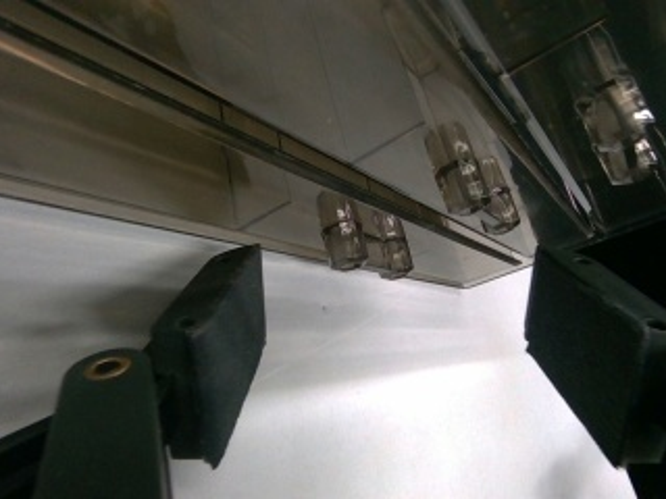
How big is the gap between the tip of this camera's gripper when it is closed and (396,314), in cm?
6.0

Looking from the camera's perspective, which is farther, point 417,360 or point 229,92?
point 417,360

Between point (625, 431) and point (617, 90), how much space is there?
0.202 feet

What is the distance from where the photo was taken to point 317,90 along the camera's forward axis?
7.0 centimetres

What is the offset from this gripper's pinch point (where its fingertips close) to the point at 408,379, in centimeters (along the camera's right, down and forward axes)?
(1.1, 3.9, 4.9)

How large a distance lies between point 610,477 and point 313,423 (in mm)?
348

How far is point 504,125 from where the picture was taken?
0.090 metres

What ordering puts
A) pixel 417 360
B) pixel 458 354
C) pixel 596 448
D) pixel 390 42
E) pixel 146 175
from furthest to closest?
pixel 596 448
pixel 458 354
pixel 417 360
pixel 146 175
pixel 390 42

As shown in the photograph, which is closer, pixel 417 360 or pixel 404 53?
pixel 404 53

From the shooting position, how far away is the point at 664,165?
12.6 cm

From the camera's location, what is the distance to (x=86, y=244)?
0.087 metres

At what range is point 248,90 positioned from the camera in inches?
2.64

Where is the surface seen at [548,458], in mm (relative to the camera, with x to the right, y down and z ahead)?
(122, 118, 247)

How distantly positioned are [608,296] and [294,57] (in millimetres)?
62

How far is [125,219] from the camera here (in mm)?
95

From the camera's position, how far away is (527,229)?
0.157m

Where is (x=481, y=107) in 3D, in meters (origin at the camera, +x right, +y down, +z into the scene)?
(0.028, -0.026, 0.082)

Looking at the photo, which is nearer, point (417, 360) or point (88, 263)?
point (88, 263)

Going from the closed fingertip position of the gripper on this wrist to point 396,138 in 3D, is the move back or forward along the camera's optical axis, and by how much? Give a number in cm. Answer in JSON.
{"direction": "back", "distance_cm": 2.6}

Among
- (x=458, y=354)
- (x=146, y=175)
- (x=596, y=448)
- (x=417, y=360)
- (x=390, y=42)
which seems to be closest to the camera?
(x=390, y=42)

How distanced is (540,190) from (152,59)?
0.323ft

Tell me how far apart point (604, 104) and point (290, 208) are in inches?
2.63

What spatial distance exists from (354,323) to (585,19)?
0.342ft

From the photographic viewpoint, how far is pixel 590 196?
0.456 feet

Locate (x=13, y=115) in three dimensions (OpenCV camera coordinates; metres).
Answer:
(-0.044, -0.018, 0.064)

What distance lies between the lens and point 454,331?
207 mm

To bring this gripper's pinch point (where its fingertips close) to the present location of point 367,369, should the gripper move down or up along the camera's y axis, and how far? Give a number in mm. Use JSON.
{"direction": "down", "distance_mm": 30}
